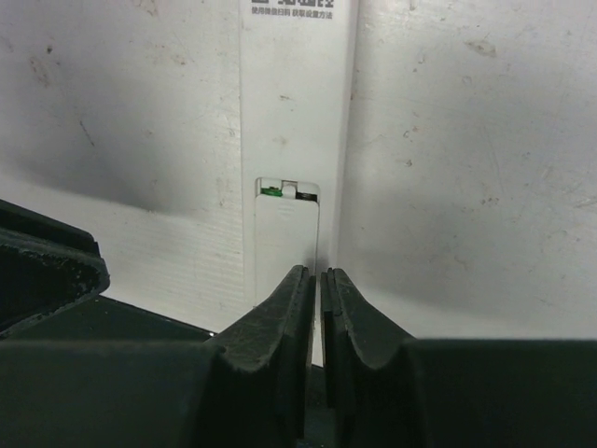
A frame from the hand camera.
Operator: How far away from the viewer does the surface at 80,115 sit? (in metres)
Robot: 0.178
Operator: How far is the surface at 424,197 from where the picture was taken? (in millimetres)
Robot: 155
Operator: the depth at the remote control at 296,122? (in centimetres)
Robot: 13.4
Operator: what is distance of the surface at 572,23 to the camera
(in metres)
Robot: 0.120
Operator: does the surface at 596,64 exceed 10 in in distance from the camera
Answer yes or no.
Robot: No.
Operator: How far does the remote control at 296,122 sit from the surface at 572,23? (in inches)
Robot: 3.6
